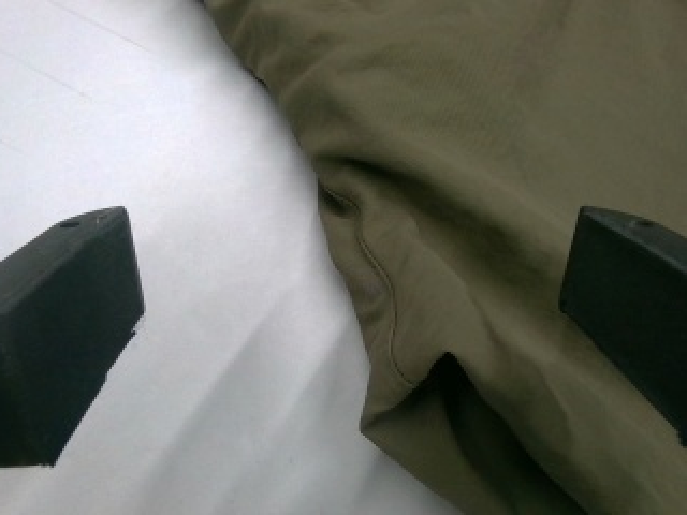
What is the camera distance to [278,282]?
14.1 centimetres

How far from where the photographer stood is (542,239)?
0.409 ft

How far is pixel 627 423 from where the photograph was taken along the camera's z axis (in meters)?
0.111

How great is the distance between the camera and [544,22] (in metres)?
0.192

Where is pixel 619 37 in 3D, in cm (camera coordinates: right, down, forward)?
(11.7, -9.4, 20.0)

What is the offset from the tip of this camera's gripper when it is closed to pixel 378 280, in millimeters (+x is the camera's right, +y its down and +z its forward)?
(8, 10, 12)

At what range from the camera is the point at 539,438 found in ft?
0.324

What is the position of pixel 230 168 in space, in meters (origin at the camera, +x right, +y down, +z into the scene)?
(-0.038, -0.030, 0.157)

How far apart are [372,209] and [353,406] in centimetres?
5.5

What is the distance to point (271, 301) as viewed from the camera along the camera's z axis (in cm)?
13.8

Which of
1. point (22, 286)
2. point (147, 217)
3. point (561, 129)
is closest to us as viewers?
point (22, 286)

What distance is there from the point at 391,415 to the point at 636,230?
0.060 metres

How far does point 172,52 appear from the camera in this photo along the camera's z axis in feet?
0.584

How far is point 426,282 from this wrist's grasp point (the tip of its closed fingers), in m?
0.021

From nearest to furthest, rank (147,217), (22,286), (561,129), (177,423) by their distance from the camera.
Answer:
(22,286) → (177,423) → (147,217) → (561,129)

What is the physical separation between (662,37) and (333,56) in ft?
0.510

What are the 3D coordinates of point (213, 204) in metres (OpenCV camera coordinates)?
(-0.042, -0.017, 0.150)

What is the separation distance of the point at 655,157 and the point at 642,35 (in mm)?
62

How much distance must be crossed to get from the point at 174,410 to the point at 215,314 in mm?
28

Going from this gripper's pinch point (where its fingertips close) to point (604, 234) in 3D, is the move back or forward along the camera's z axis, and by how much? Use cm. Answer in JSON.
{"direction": "back", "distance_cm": 2.4}

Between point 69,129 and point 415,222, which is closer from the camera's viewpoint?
point 415,222

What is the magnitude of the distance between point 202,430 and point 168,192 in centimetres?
7.6

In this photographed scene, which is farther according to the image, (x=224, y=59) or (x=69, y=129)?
(x=224, y=59)

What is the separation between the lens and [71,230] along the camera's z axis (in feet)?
0.246

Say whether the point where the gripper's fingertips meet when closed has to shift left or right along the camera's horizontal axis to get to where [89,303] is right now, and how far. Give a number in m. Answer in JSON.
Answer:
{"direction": "left", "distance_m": 0.041}

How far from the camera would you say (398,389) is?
0.101 metres
